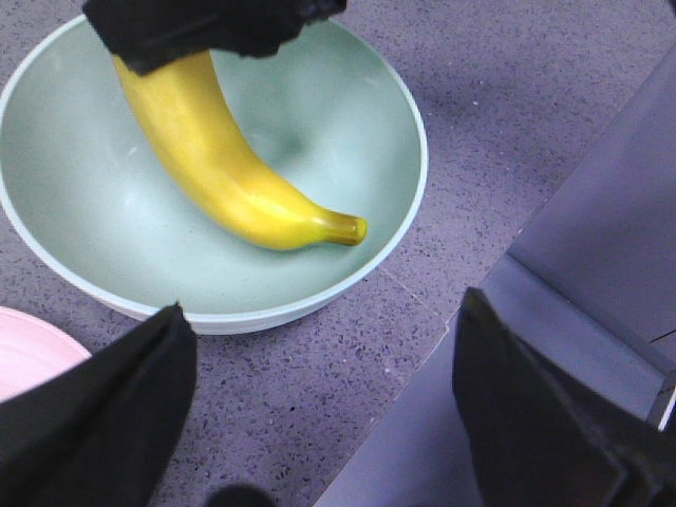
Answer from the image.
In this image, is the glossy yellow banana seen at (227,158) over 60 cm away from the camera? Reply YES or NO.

NO.

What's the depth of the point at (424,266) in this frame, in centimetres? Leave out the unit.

33.5

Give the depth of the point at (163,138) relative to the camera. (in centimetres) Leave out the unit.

25.3

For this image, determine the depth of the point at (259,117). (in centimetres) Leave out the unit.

34.2

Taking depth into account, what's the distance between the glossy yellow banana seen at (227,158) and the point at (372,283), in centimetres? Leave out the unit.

11.9

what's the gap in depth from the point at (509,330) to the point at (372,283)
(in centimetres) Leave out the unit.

22.3

